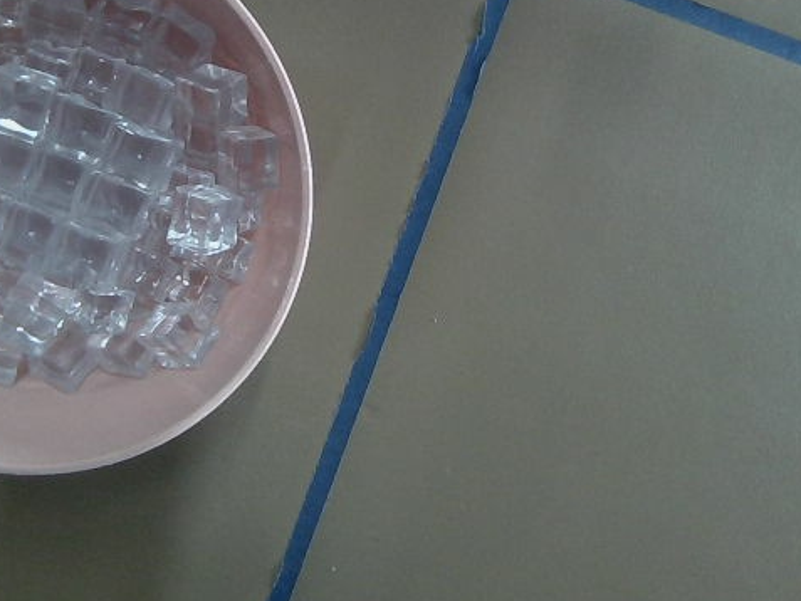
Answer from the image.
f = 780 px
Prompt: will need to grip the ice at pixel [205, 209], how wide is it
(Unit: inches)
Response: About 1.0 in.

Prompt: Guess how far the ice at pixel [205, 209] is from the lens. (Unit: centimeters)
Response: Approximately 31.8 cm.

